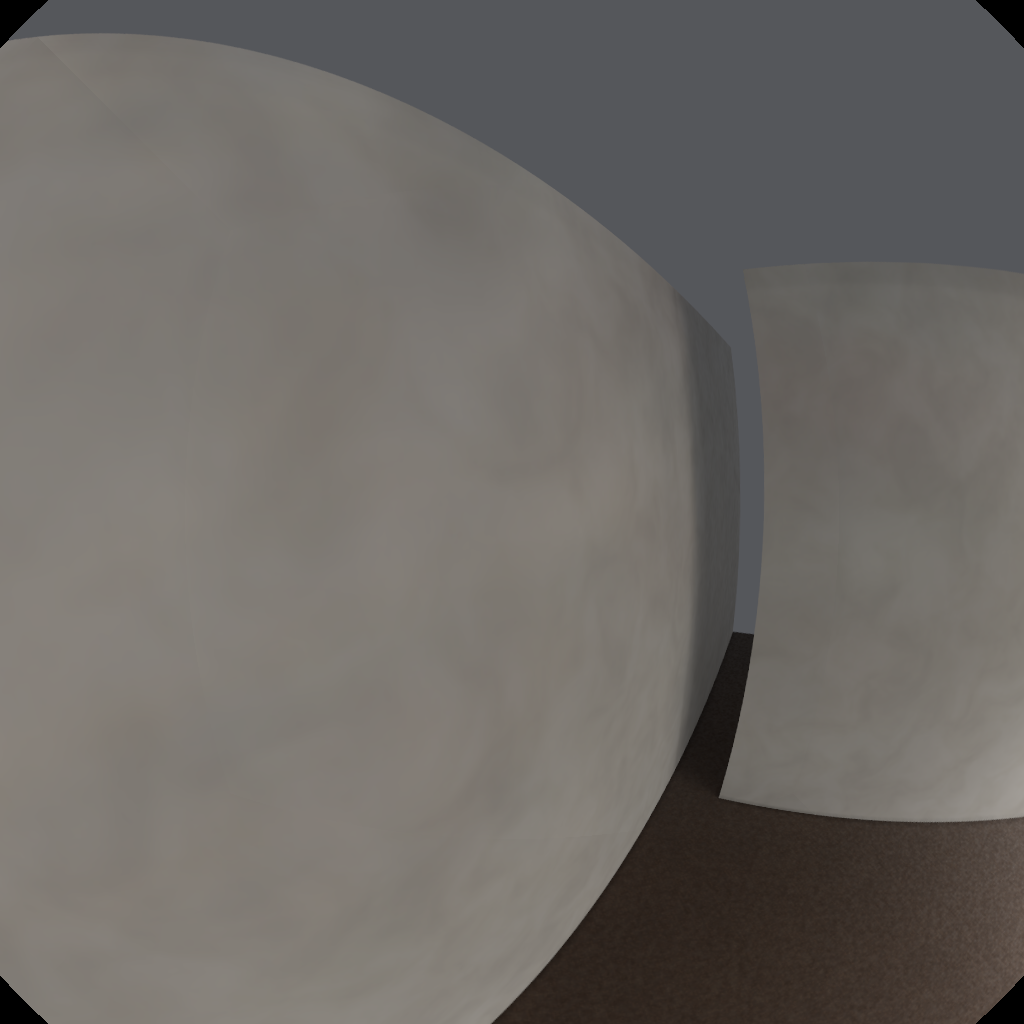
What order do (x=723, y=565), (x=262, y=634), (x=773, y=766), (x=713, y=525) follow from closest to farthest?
(x=262, y=634) < (x=773, y=766) < (x=713, y=525) < (x=723, y=565)

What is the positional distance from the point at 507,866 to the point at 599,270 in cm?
204.1

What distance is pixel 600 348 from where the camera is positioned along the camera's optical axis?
1.288 metres

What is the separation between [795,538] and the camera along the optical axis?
1885 mm

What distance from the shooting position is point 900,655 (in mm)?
1538

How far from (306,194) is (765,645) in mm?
2777

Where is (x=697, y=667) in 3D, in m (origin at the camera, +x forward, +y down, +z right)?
(2.931, 1.237, 1.476)

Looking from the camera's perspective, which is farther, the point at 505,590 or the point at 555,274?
the point at 555,274

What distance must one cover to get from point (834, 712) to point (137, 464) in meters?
3.145

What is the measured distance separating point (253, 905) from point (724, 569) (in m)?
4.099

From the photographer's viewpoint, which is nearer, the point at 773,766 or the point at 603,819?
the point at 603,819

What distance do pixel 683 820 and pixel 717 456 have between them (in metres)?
2.864

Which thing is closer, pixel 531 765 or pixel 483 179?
pixel 483 179

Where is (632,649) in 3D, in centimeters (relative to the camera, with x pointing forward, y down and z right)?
(163.0, 57.6, 50.4)

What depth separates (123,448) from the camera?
337 millimetres

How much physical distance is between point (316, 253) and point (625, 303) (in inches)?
51.04

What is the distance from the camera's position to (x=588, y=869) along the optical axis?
156.3 cm

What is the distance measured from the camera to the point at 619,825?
1838 millimetres

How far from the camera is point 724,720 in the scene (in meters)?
3.289

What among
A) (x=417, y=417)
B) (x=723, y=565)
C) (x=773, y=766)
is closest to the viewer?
(x=417, y=417)

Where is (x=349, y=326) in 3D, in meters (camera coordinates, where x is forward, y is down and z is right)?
(0.585, -0.296, -0.259)

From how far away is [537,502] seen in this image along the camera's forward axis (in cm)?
101.9

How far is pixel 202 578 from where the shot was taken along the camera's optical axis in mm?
428
